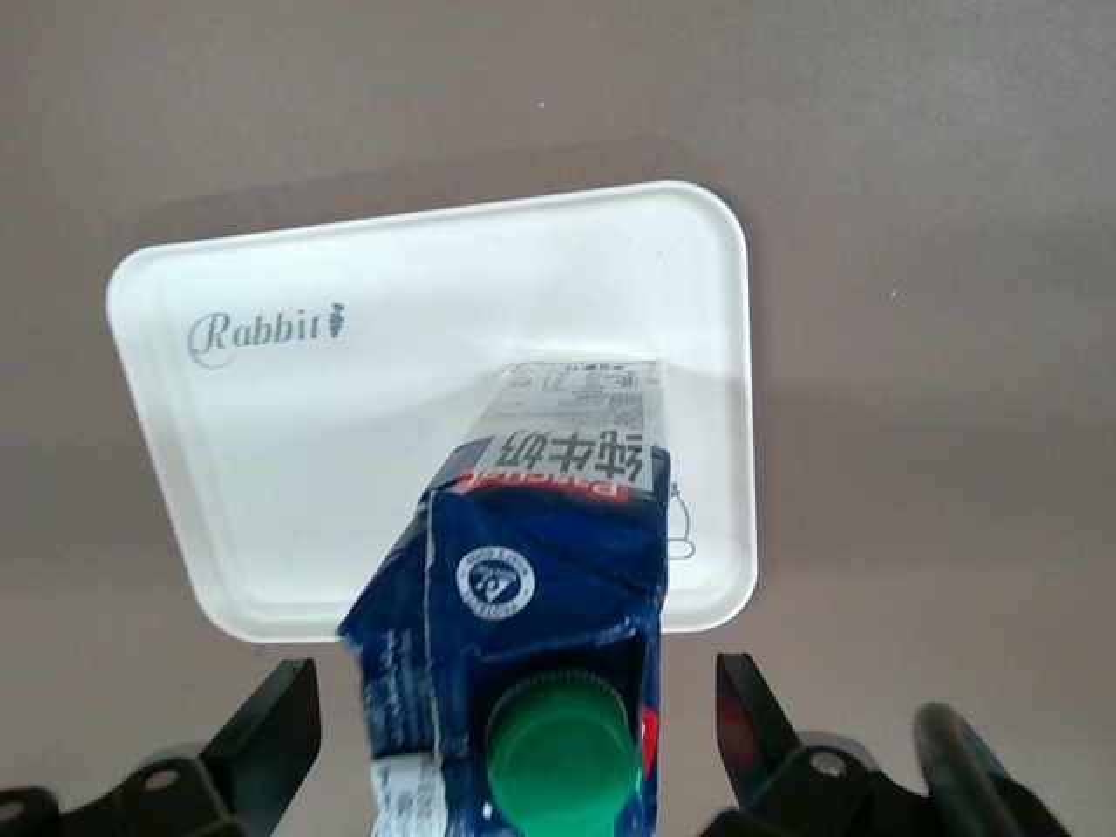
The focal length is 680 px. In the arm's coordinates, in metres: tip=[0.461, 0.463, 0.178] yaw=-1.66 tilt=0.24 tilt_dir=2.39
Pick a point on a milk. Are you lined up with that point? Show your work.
Milk: at (525, 600)
Spot straight below the gripper: (517, 666)
Gap right in the picture ≈ 0.005 m
Gap up in the picture ≈ 0.027 m
Picture right, in the arm's axes = (cos(yaw), sin(yaw)) = (cos(-1.66), sin(-1.66)) = (-0.089, -0.996)
Picture up, in the arm's axes = (-sin(yaw), cos(yaw)) = (0.996, -0.089)
Move = gap right × picture right + gap up × picture up = 0.005 × (-0.089, -0.996) + 0.027 × (0.996, -0.089) = (0.026, -0.007) m
Goal = tip + move = (0.461, 0.463) + (0.026, -0.007) = (0.487, 0.456) m
Length of the move = √(0.026² + (-0.007)²) = 0.027 m
Lined up (within 0.02 m)? 0.027 ≥ 0.02, so no
